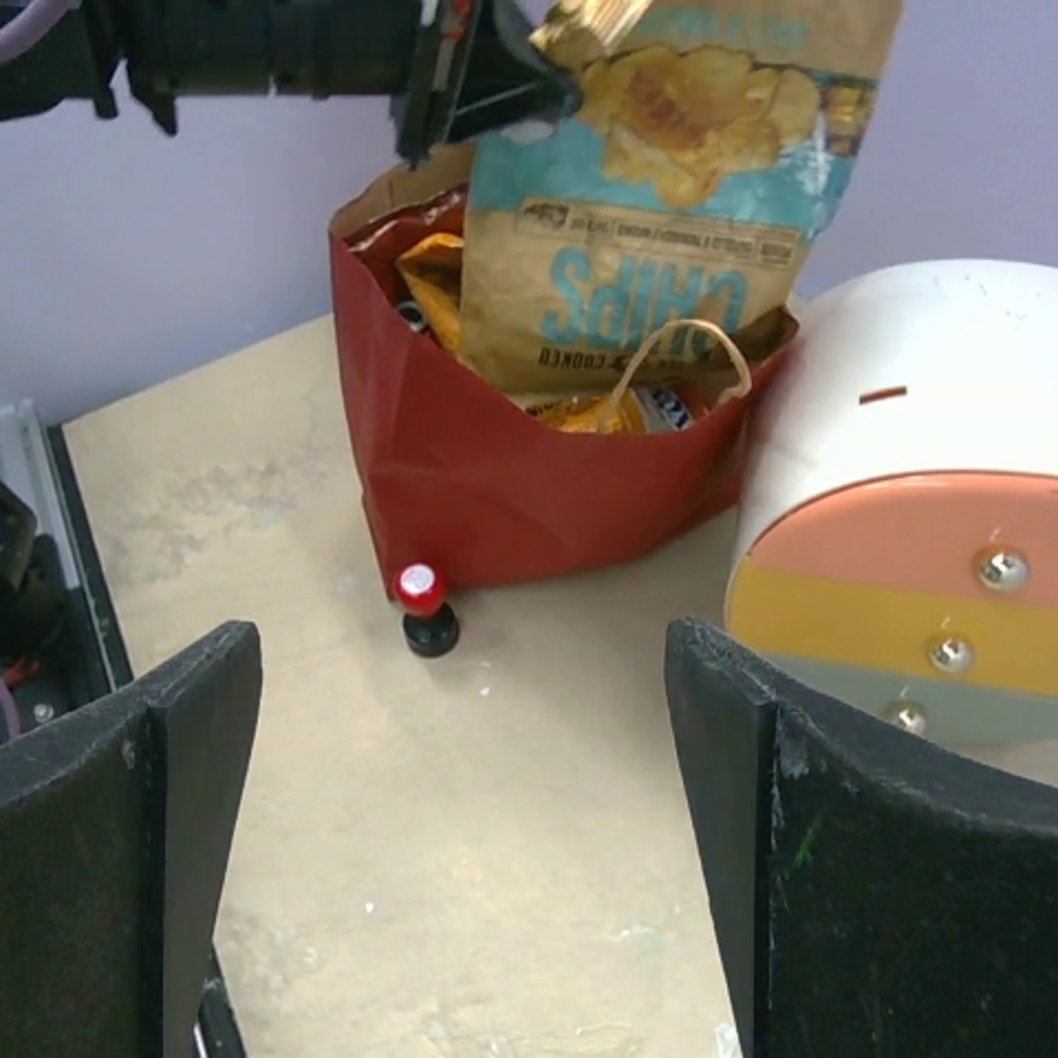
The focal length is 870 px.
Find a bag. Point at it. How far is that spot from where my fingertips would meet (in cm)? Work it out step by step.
Where the fingertips would meet: pixel (462, 632), depth ≈ 15.0 cm
Bag: pixel (677, 199), depth ≈ 46.1 cm
Ahead = object depth - fingertip depth = 46.1 - 15.0 = 31.1 cm
Right of the fingertips ≈ 11.3 cm
Down from the fingertips ≈ -19.8 cm
Straight-line distance = √(ahead² + right² + down²) = √(31.1² + 11.3² + (-19.8)²) = 38.6 cm
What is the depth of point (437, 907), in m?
0.54
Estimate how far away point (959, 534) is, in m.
0.40
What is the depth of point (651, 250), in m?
0.48
